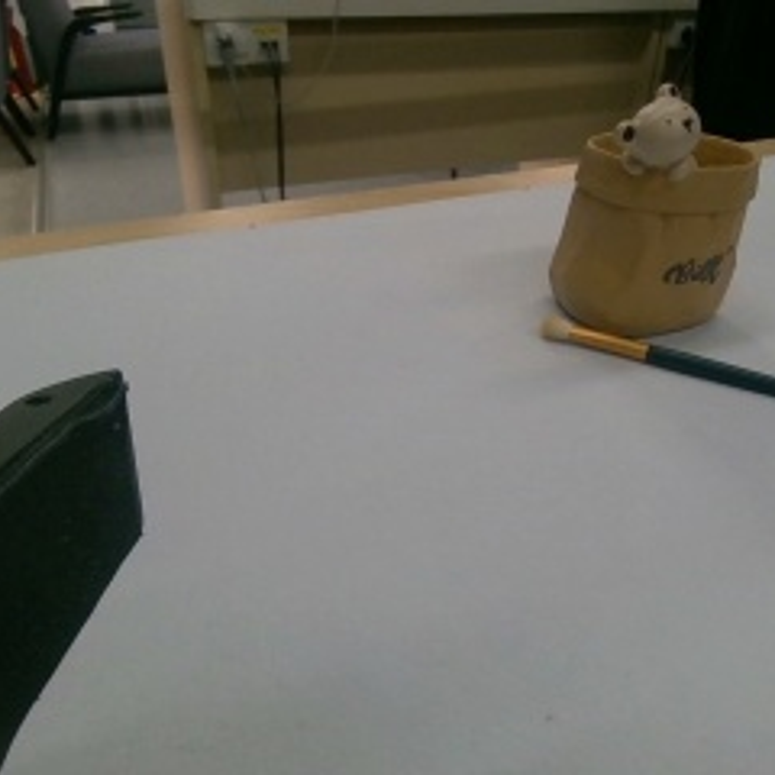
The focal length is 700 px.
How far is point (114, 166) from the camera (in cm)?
291.4
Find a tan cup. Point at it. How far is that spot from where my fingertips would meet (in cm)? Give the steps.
Where the fingertips would meet: pixel (471, 400), depth ≈ 11.2 cm
Tan cup: pixel (644, 256), depth ≈ 29.8 cm
Ahead = object depth - fingertip depth = 29.8 - 11.2 = 18.6 cm
Right of the fingertips ≈ 9.0 cm
Down from the fingertips ≈ -5.8 cm
Total distance = sqrt(ahead^2 + right^2 + down^2) = sqrt(18.6^2 + 9.0^2 + (-5.8)^2) = 21.5 cm
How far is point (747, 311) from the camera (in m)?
0.35
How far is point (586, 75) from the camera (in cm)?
181.2
